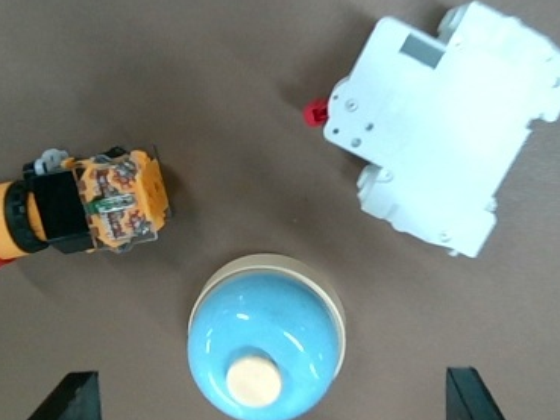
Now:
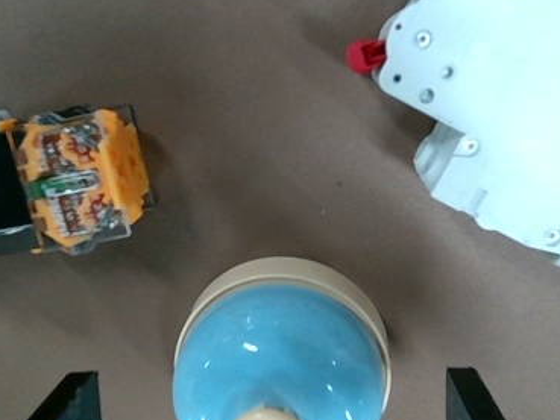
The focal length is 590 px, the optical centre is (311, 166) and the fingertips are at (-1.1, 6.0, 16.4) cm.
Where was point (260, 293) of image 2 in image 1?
[249, 279]
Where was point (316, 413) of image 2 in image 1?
[289, 362]
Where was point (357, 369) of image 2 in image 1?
[318, 331]
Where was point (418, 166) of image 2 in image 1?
[358, 187]
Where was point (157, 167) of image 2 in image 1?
[173, 189]
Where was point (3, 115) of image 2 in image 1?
[64, 155]
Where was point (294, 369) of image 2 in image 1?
[273, 332]
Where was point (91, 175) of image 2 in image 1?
[130, 197]
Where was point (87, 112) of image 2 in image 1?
[125, 153]
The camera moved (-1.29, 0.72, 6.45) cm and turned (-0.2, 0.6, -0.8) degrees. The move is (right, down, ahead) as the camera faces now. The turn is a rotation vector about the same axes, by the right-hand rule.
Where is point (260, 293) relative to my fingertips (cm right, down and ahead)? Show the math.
In image 1: (249, 279)
Lens distortion: small
Corrected for the turn = (249, 279) rotated by (0.2, -0.6, 0.8) degrees = (241, 276)
Shift in x = 241 - 260 = -19 px
Pixels from centre = 241 - 311 = -70 px
Depth = (focal length * move right - pixels from centre * move ahead) / shift = (590 * (-1.29) - (-70) * 6.45) / (-19) = (-761.1 - (-451.5)) / (-19) = -309.6 / (-19) = 16.3 cm
Right of the camera = (x - centre x) * depth / focal length = (260 - 311) * 16.3 / 590 = -1.4 cm
Down from the camera = (y - centre y) * depth / focal length = (293 - 166) * 16.3 / 590 = 3.5 cm
From the fingertips = (right, down, depth) - fingertips = (-1.4, 3.5, 16.3) - (-1.1, 6.0, 16.4) = (-0.3, -2.5, -0.1) cm
Between the fingers? no
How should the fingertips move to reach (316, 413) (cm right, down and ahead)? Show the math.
In image 1: (289, 362)
Lens distortion: small
Corrected for the turn = (289, 362) rotated by (0.2, -0.6, 0.8) degrees = (280, 359)
Shift in y = 359 - 413 = -54 px
Pixels from centre = 359 - 166 = 193 px
Depth = (focal length * move down - pixels from centre * move ahead) / shift = (590 * 0.72 - 193 * 6.45) / (-54) = (424.8 - 1244.85) / (-54) = -820.05 / (-54) = 15.2 cm
Right of the camera = (x - centre x) * depth / focal length = (316 - 311) * 15.2 / 590 = 0.1 cm
Down from the camera = (y - centre y) * depth / focal length = (413 - 166) * 15.2 / 590 = 6.4 cm
From the fingertips = (right, down, depth) - fingertips = (0.1, 6.4, 15.2) - (-1.1, 6.0, 16.4) = (1.2, 0.4, -1.2) cm
Between the fingers? yes
